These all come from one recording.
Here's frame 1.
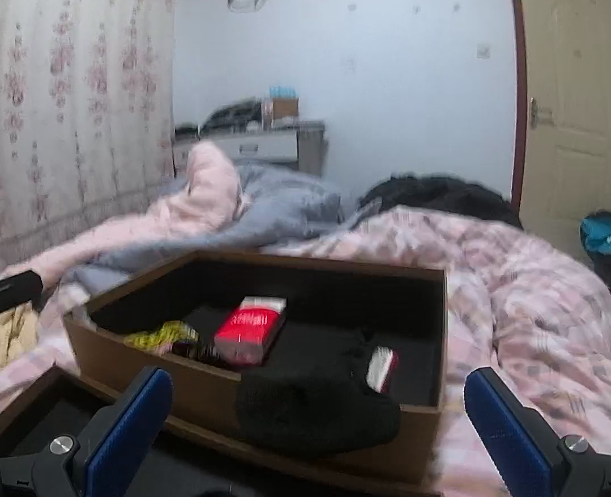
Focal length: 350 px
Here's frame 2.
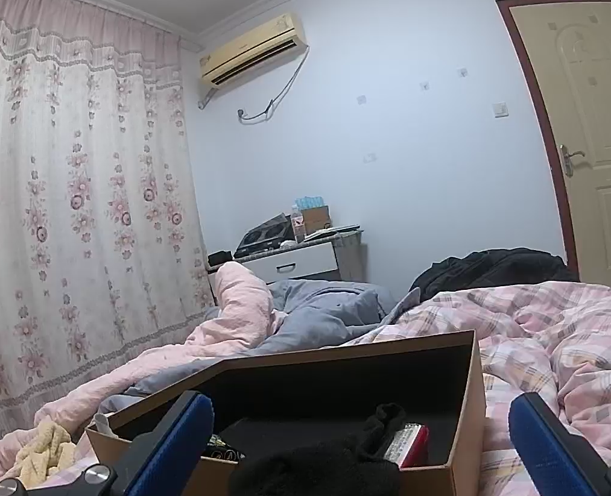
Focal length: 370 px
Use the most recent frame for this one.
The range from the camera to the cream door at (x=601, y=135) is 157.2 cm.
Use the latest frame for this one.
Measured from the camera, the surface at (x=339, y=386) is 37.9 cm away.
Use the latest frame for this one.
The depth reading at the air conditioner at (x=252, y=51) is 227.8 cm.
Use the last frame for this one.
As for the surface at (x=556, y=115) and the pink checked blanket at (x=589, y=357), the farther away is the surface at (x=556, y=115).
